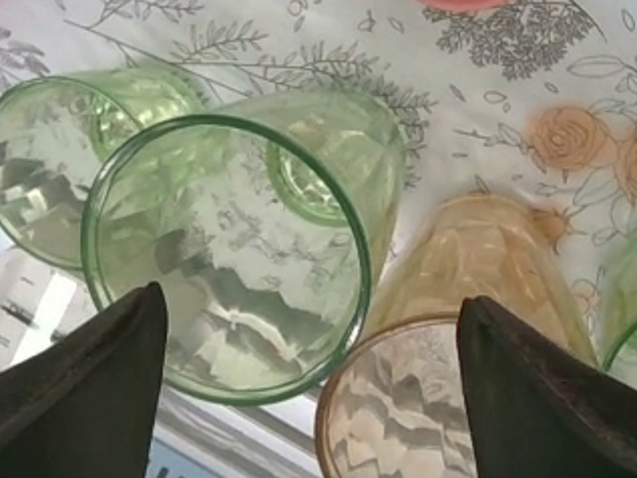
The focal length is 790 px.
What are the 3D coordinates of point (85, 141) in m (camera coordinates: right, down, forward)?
(-0.091, -0.038, 0.307)

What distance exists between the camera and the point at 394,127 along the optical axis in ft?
1.066

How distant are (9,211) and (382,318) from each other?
16.1 cm

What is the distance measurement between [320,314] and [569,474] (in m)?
0.155

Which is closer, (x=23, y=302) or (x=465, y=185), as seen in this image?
(x=465, y=185)

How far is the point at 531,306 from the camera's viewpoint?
0.217m

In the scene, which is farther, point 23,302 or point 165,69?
point 23,302

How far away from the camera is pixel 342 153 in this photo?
22.1 cm

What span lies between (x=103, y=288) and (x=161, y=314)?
0.087 m

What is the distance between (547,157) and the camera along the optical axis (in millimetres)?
322

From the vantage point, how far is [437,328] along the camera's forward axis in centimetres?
20.8

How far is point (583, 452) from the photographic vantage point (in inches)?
3.09

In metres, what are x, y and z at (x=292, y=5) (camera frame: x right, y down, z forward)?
(-0.011, -0.097, 0.322)

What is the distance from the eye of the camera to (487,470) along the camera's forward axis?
12.1 cm

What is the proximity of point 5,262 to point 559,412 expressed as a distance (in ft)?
1.022

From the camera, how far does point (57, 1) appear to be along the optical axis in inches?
13.54

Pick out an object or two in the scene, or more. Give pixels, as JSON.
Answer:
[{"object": "tall green glass", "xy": [236, 254]}, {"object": "orange glass", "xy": [447, 402]}]

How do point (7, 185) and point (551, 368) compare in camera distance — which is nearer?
point (551, 368)
